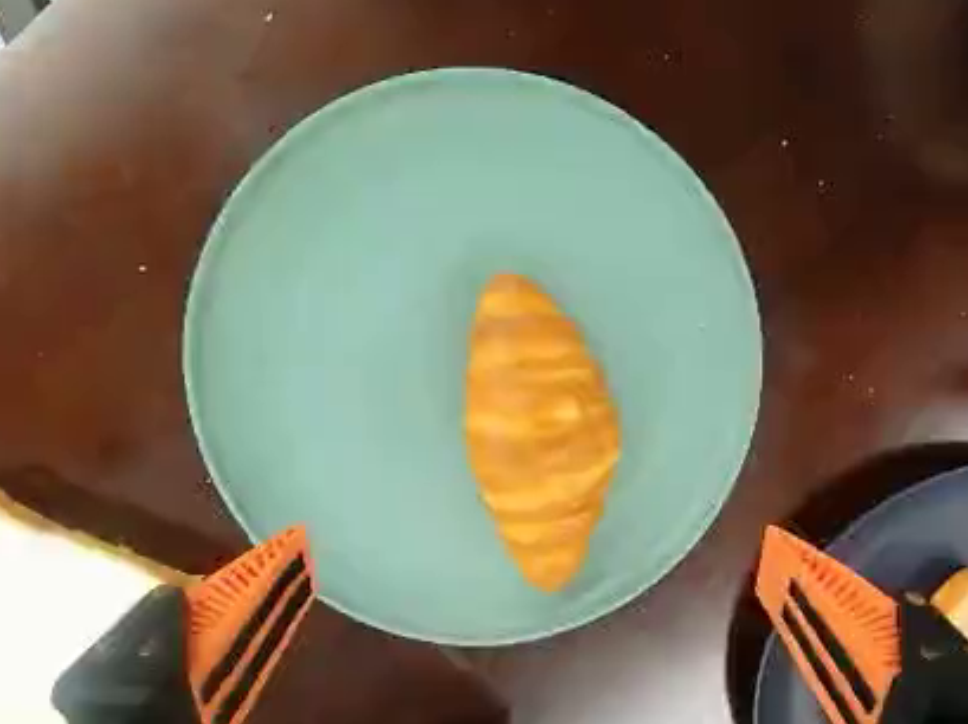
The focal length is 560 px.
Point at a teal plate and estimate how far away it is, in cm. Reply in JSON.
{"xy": [327, 242], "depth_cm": 24.2}
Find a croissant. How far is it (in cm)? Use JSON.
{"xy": [543, 434], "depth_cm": 23.0}
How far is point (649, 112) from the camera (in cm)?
25.2
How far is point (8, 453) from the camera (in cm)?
25.4
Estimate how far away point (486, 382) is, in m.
0.234
